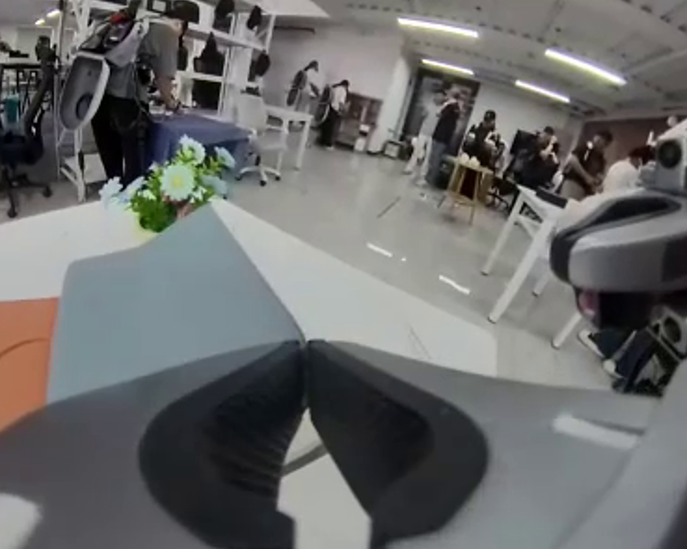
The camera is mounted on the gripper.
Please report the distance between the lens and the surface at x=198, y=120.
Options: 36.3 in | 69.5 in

69.5 in

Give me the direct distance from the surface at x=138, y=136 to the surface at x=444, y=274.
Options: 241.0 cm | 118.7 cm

241.0 cm

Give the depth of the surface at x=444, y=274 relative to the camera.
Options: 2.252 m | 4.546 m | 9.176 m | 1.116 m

2.252 m

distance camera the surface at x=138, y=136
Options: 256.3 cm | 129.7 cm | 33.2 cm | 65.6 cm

129.7 cm

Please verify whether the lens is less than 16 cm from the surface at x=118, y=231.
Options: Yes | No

No

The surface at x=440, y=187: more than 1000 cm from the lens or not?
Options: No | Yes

No

